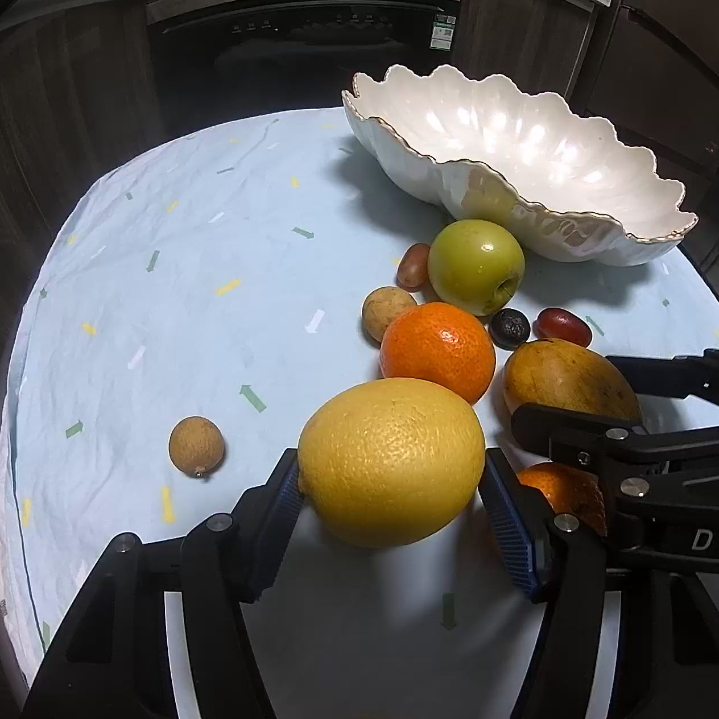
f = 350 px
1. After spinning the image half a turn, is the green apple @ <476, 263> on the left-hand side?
yes
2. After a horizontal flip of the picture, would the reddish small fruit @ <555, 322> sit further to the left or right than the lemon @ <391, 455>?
left
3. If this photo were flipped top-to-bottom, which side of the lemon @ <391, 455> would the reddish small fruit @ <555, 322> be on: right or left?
right
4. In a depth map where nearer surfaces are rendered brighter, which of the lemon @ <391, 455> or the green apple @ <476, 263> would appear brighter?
the lemon
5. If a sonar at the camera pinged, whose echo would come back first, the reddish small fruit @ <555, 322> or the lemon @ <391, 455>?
the lemon
